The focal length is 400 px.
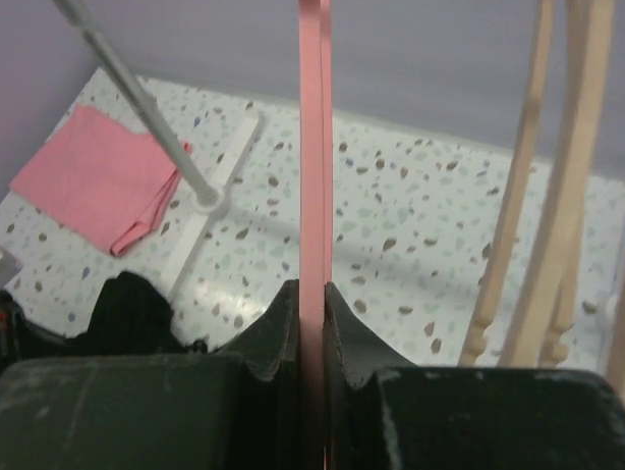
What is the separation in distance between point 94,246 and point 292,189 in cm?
35.1

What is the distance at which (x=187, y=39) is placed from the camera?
0.715 meters

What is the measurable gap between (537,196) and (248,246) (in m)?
0.442

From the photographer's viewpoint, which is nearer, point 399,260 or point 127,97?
point 127,97

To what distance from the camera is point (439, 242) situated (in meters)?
0.583

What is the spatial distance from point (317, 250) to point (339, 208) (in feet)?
1.721

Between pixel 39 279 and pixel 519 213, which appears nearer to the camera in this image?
pixel 519 213

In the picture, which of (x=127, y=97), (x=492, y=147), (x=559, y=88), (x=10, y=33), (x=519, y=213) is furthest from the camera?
(x=10, y=33)

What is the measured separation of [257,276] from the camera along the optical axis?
23.90 inches

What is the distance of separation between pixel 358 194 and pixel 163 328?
0.353 m

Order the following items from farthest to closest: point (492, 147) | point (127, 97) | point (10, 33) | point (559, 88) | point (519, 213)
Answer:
point (10, 33)
point (492, 147)
point (519, 213)
point (559, 88)
point (127, 97)

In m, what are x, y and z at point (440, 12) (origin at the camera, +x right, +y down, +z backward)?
(0.157, -0.273, -0.489)

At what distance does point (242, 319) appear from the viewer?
0.584 meters

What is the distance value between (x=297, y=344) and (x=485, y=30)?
52.6 centimetres

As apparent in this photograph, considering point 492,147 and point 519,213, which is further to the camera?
point 492,147

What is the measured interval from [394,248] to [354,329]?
50.7 cm

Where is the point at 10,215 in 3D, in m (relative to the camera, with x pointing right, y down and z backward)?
(-0.557, -0.036, -0.734)

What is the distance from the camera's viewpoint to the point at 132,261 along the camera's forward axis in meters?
0.653

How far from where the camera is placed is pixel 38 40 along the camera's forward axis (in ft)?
2.493

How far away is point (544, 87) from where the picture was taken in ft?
1.647

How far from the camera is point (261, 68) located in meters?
0.709

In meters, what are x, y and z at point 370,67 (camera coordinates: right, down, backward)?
(0.088, -0.254, -0.609)

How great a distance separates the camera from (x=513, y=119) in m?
0.586
